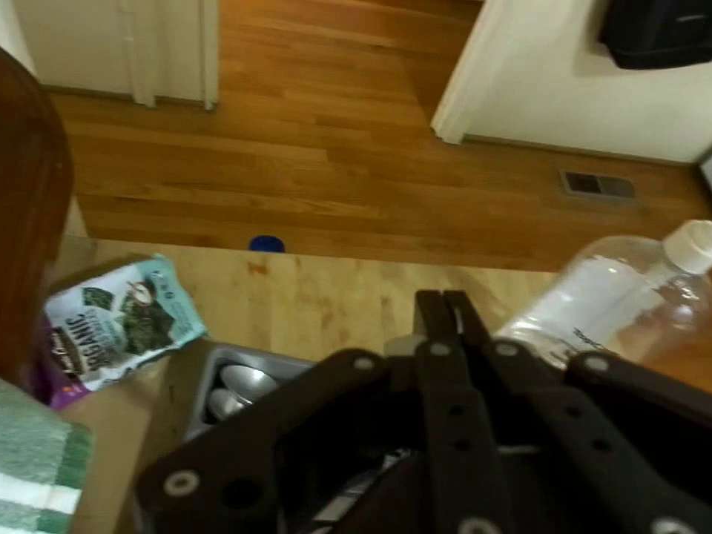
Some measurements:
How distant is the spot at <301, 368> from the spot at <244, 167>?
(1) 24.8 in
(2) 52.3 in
2
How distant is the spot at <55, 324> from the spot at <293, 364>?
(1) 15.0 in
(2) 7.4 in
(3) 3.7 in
2
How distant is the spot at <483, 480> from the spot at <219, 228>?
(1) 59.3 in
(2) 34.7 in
1
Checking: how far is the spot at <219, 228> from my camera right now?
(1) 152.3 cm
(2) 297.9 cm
1
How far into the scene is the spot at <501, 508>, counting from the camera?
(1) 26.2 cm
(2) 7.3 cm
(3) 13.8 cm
2
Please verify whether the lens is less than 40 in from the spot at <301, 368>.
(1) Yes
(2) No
1
